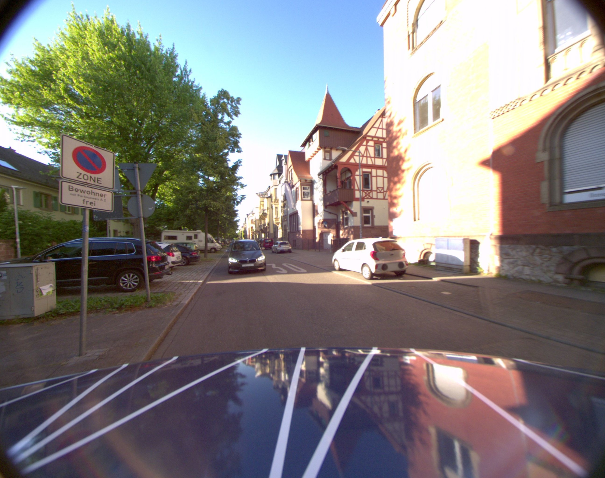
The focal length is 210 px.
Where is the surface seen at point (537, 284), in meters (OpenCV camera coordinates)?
(6.48, 1.20, 5.90)

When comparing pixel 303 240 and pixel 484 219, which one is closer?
pixel 484 219

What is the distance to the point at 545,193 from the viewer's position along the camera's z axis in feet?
18.7

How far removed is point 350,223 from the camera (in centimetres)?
2261

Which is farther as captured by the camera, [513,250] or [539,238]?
[513,250]

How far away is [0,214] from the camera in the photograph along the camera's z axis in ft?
39.7

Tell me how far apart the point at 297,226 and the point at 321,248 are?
5485 mm

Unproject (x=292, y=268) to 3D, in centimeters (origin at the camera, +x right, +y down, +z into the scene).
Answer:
(-66, 155, 1204)

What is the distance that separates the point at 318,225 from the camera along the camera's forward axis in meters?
25.8

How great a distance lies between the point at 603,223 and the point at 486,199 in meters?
2.68

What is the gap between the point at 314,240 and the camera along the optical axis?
23173mm

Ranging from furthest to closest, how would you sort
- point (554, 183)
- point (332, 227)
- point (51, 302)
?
point (332, 227)
point (554, 183)
point (51, 302)

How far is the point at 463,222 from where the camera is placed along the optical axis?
799 centimetres

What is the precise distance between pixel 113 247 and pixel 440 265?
1127 centimetres

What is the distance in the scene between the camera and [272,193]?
44.3 metres

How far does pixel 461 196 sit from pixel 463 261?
2.48 metres

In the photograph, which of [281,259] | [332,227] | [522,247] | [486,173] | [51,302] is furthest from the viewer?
[332,227]

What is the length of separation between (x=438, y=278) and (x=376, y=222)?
51.4 ft

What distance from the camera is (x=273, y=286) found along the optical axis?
24.7ft

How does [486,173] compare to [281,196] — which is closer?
[486,173]

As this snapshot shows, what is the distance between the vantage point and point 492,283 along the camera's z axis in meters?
6.55

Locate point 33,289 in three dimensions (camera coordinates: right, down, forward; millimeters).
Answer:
(-5292, 933, 4168)

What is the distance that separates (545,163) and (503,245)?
2422 millimetres
